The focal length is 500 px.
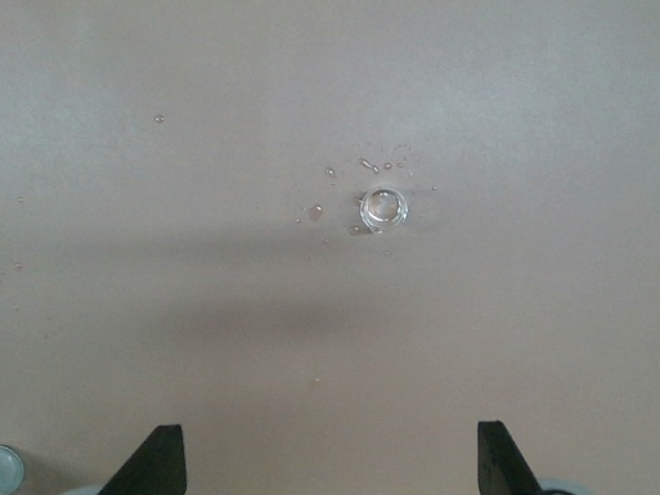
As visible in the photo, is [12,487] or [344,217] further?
[12,487]

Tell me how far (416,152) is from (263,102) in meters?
0.190

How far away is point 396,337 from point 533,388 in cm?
18.9

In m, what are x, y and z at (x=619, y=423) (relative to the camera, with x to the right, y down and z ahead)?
(0.376, 0.229, 0.616)

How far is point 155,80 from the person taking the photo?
60.0 cm

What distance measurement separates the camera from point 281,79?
58.5 cm

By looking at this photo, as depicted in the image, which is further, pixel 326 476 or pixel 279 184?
pixel 326 476

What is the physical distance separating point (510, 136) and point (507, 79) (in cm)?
6.6

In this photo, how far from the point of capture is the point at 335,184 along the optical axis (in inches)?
23.64

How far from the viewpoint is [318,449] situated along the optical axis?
2.172 ft

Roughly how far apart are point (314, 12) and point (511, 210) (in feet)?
1.068

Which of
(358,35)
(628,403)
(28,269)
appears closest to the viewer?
(358,35)

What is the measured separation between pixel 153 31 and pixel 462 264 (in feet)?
1.498

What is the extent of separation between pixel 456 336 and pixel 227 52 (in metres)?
0.440

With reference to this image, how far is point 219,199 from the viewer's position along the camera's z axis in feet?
2.025

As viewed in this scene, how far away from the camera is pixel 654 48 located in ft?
1.771

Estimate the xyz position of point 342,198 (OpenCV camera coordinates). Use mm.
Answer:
(16, -59, 603)

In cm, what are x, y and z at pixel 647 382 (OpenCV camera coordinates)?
(40.6, 17.3, 60.3)

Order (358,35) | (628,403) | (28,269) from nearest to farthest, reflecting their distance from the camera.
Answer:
1. (358,35)
2. (628,403)
3. (28,269)

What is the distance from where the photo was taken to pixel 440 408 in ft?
2.087

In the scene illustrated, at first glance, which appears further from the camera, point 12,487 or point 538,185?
point 12,487

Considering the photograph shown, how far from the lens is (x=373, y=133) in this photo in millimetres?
586

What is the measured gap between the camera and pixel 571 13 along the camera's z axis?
0.542m
